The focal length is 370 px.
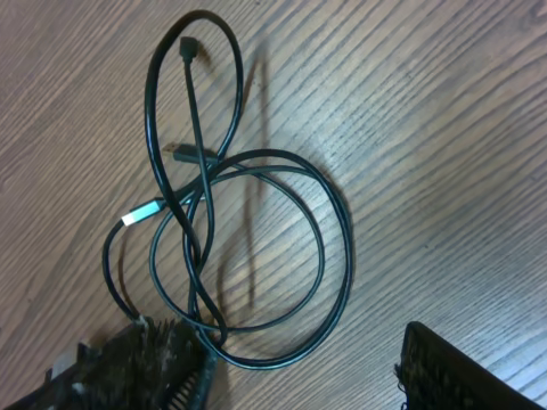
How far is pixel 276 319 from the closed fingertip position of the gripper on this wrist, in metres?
0.206

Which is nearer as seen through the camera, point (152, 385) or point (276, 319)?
point (152, 385)

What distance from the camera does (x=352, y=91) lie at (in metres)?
0.257

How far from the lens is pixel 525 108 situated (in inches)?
9.01

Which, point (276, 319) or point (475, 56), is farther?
point (276, 319)

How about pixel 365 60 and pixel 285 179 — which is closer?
pixel 365 60

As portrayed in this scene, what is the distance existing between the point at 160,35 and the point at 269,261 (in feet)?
0.645

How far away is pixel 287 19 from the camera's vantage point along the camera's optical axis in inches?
10.36

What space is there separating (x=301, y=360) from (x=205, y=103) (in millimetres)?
216

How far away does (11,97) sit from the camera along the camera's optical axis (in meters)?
0.338

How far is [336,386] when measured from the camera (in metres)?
0.287

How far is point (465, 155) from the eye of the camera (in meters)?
0.242

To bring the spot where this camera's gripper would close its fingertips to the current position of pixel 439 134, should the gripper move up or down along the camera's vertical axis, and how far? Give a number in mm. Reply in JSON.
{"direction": "up", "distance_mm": 82}

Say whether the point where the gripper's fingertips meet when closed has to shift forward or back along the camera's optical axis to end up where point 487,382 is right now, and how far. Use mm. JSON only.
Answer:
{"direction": "back", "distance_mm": 33}

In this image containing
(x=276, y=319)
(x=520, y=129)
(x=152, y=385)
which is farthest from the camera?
(x=276, y=319)

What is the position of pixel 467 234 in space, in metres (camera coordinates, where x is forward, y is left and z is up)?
(0.247, -0.133, -0.020)

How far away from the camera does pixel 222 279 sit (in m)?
0.302

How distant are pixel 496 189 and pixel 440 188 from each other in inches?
1.38

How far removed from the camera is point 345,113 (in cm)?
26.0

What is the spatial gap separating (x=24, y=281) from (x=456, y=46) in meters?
0.419

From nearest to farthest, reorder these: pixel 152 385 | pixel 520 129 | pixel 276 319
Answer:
pixel 152 385 → pixel 520 129 → pixel 276 319

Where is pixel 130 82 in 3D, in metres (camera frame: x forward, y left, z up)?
(0.304, 0.116, 0.100)

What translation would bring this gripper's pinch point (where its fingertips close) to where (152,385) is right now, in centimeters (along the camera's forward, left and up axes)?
(-0.8, 3.1, -0.8)

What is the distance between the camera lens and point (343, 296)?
272mm

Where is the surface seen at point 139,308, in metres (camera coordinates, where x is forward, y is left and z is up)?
(0.328, 0.117, -0.090)

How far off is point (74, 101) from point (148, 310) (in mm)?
190

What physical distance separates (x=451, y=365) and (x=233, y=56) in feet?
0.856
